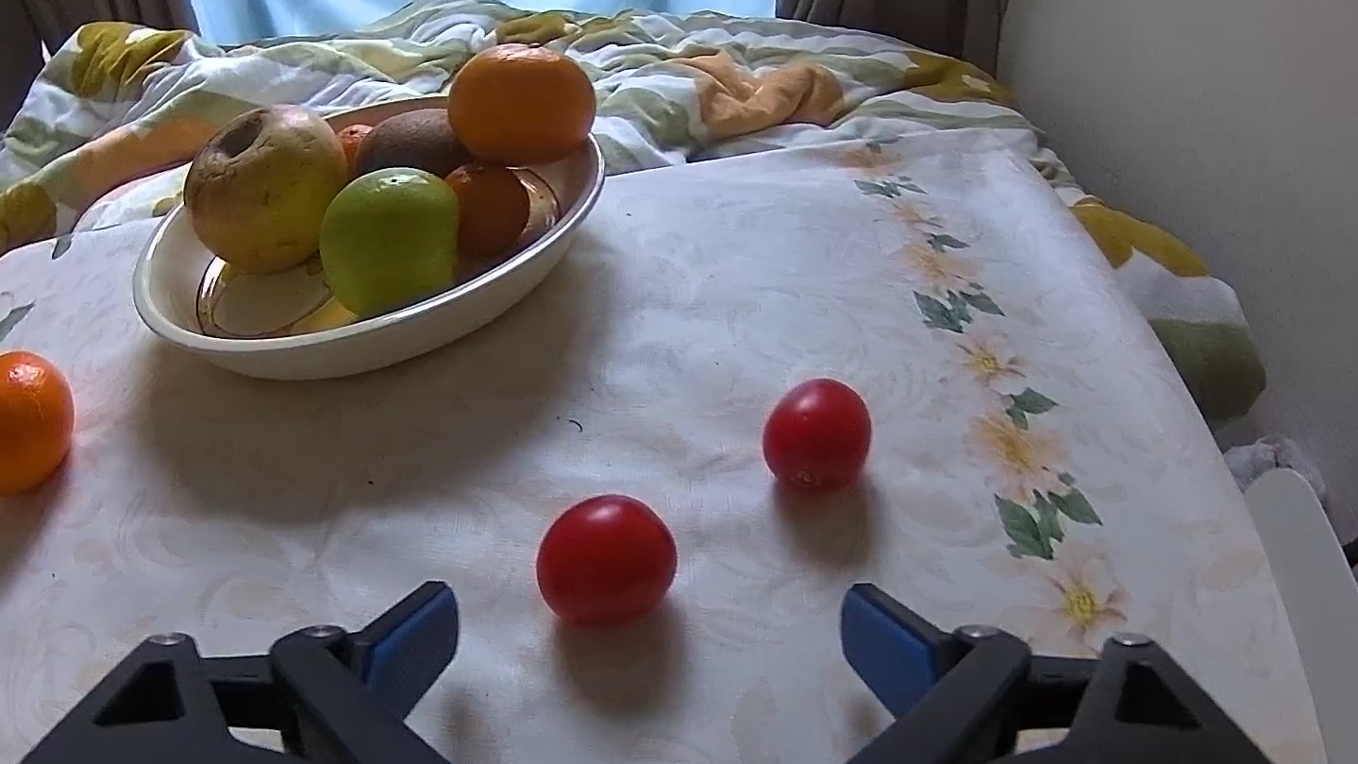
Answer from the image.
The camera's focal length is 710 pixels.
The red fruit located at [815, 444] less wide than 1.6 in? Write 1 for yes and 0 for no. 1
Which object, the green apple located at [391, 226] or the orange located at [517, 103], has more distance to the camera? The orange
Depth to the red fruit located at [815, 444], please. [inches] Approx. 7.1 in
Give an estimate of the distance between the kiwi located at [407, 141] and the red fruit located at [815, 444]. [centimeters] Approx. 20.1 cm
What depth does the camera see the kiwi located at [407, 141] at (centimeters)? Approx. 25.8 cm
